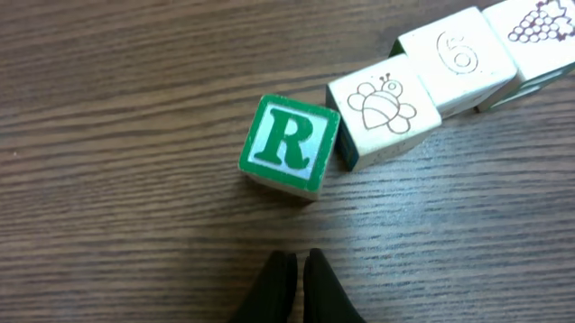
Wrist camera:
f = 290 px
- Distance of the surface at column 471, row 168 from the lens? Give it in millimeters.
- It's roughly 122 mm from the lens.
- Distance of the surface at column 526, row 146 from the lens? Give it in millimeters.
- It's roughly 121 mm from the lens.
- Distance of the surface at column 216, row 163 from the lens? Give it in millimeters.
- It's roughly 135 mm from the lens.
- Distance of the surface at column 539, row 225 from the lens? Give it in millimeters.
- It's roughly 115 mm from the lens.
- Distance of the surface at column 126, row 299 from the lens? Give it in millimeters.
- It's roughly 127 mm from the lens.
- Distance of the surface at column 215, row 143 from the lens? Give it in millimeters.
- It's roughly 137 mm from the lens.
